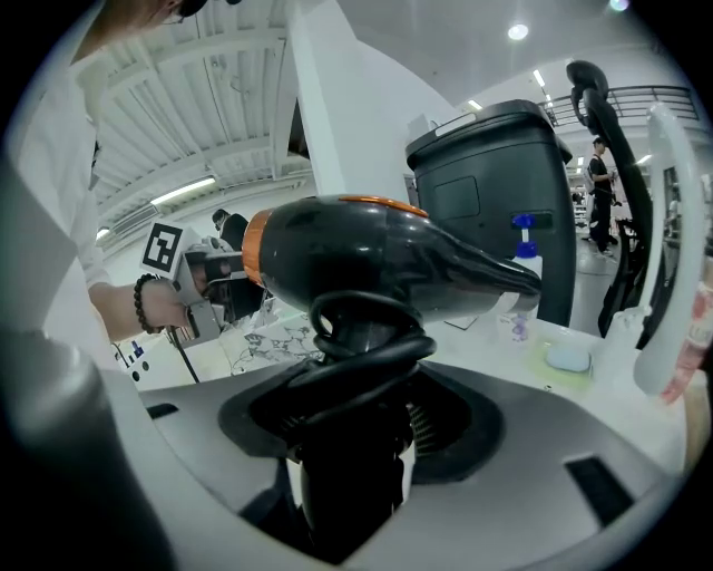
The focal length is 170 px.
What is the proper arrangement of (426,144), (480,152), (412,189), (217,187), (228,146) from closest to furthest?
(480,152), (426,144), (412,189), (228,146), (217,187)

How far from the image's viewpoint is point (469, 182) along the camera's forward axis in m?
0.43

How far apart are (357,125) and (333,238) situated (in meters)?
0.61

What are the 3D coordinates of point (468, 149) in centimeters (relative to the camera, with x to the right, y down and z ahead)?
(33.2, -39.8, 38.3)

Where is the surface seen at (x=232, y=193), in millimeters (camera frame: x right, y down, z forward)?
(-2898, -1989, 3061)

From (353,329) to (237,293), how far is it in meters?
0.20

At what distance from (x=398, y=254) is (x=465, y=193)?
21.77 inches

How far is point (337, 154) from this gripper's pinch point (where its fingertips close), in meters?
0.55

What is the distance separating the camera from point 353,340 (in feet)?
0.30

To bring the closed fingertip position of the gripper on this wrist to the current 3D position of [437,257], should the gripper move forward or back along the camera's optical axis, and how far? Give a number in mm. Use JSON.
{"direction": "back", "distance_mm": 21}

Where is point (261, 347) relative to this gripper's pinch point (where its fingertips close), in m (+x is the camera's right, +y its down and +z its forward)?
(-0.384, 0.213, 0.486)

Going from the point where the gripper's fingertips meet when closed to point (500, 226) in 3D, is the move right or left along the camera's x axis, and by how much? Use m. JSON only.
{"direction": "right", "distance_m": 0.427}

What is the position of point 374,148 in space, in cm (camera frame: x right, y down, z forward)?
(5.2, -44.5, 48.5)

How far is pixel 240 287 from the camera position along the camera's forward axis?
0.675ft

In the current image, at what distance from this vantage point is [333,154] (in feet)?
1.49

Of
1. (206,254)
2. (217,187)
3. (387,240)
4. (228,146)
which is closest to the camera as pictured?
(387,240)

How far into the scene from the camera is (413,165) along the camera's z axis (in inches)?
22.49

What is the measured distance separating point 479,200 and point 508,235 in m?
0.14

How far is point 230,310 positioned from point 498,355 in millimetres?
480

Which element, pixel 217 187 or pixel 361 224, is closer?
pixel 361 224

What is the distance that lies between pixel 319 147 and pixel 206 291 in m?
0.62

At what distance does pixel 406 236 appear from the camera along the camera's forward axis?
84 mm

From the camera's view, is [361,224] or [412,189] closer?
[361,224]

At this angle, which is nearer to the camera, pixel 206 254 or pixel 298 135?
pixel 206 254

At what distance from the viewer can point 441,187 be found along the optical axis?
0.51 meters

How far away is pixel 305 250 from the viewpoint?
89 millimetres

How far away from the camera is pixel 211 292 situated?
17.6cm
